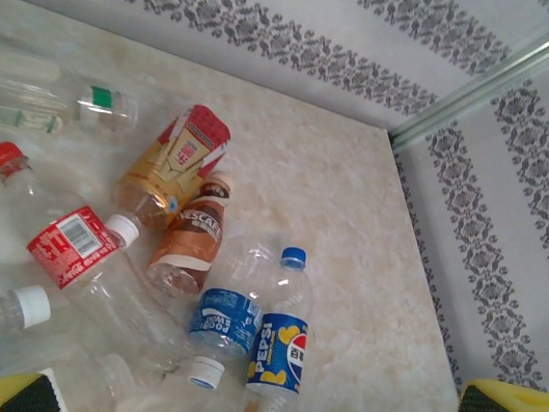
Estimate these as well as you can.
Which arrow key, right or left, moves a cursor on this image from the brown coffee bottle @ (192, 241) toward the blue-capped cola bottle @ (278, 355)? right
Does the brown coffee bottle @ (192, 241) lie within pixel columns width / 2 to width? no
For a loop over y counting up from 0 in top-left-origin pixel coordinates, which is reached first, the brown coffee bottle @ (192, 241) or the blue-capped cola bottle @ (278, 355)? the brown coffee bottle
Zoomed in at the bottom of this image and scrolling up, which of the brown coffee bottle @ (192, 241) or the blue-capped cola bottle @ (278, 355) comes into view first? the blue-capped cola bottle
